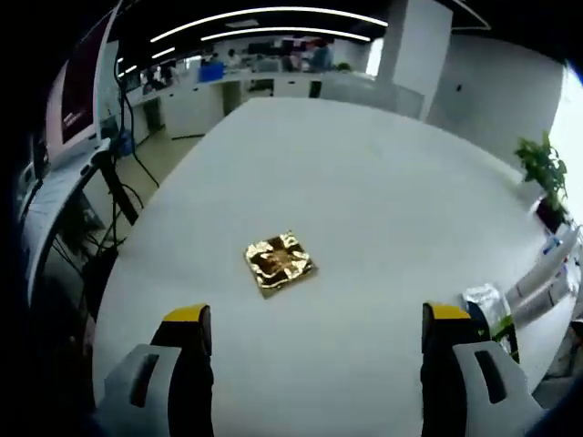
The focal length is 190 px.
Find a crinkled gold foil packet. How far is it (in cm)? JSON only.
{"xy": [278, 259], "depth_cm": 20.2}
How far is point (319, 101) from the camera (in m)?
0.734
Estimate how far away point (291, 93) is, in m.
1.699
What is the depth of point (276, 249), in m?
0.210
